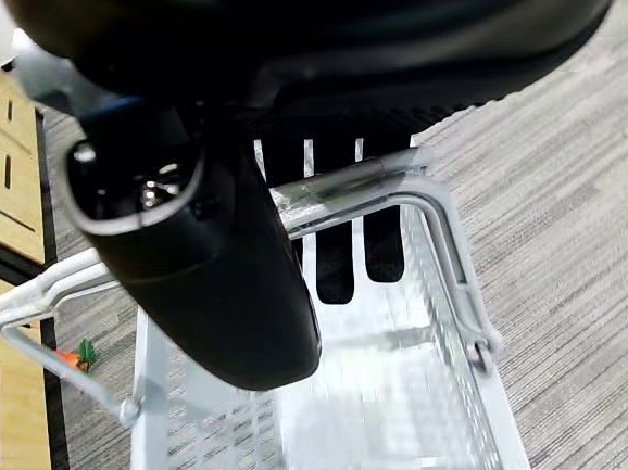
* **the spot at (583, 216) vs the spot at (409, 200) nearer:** The spot at (409, 200).
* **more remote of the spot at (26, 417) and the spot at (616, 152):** The spot at (616, 152).
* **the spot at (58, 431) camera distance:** 0.68 m.
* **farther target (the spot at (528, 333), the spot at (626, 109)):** The spot at (626, 109).
